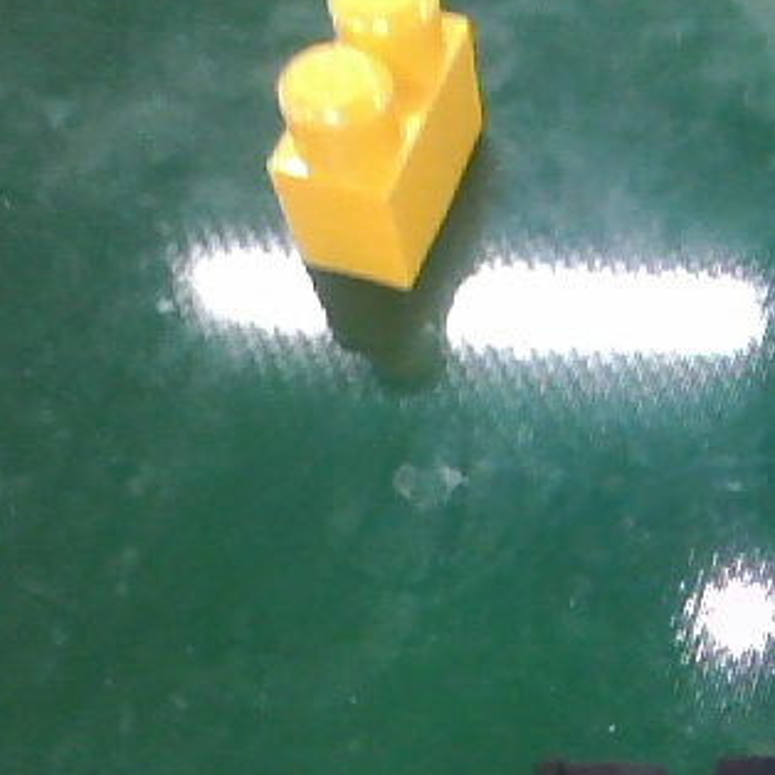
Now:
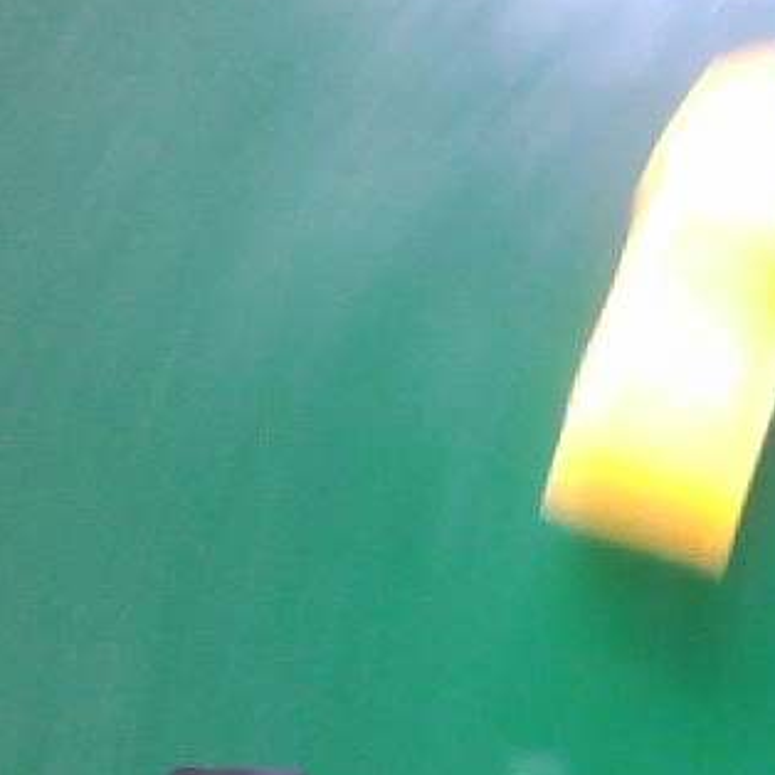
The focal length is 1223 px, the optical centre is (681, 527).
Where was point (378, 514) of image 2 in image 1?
[156, 251]
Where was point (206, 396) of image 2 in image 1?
[36, 183]
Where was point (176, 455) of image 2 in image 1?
[9, 216]
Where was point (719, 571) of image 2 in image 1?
[406, 287]
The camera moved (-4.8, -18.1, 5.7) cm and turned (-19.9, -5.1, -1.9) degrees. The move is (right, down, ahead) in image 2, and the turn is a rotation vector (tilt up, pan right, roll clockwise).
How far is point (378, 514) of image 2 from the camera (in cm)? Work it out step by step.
In image 1: (156, 251)
Lens distortion: small
With the camera's turn undone = (156, 251) rotated by (19.9, 5.1, 1.9) degrees = (229, -254)
Shift in y = -254 - 514 = -768 px
Pixels from centre = -254 - 527 = -781 px
Depth = (focal length * move down - pixels from centre * move ahead) / shift = (1223 * (-18.1) - (-781) * 5.7) / (-768) = (-22136.3 - (-4451.7)) / (-768) = -17684.6 / (-768) = 23.0 cm
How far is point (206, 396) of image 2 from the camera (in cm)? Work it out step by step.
In image 1: (36, 183)
Lens distortion: too large to triangulate
Estimated depth: about 23.5 cm
